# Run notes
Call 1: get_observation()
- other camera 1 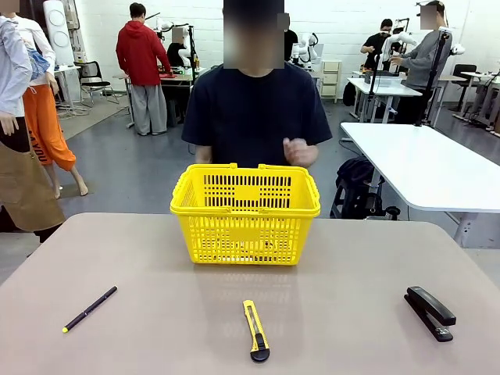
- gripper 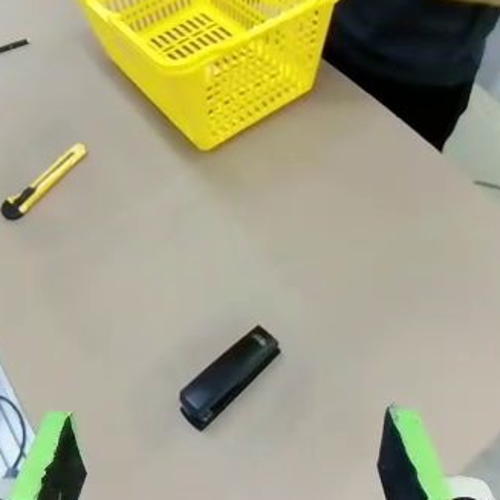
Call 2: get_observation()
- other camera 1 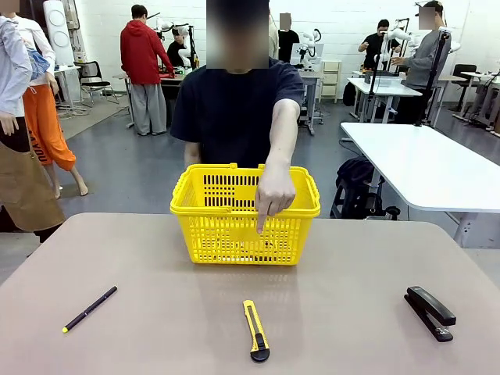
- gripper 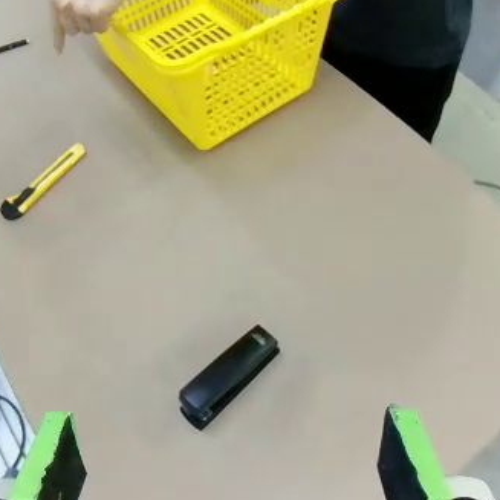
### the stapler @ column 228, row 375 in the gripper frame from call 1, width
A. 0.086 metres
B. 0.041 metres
B. 0.041 metres

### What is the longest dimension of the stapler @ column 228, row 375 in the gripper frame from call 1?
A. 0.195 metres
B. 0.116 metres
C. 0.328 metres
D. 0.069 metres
B. 0.116 metres

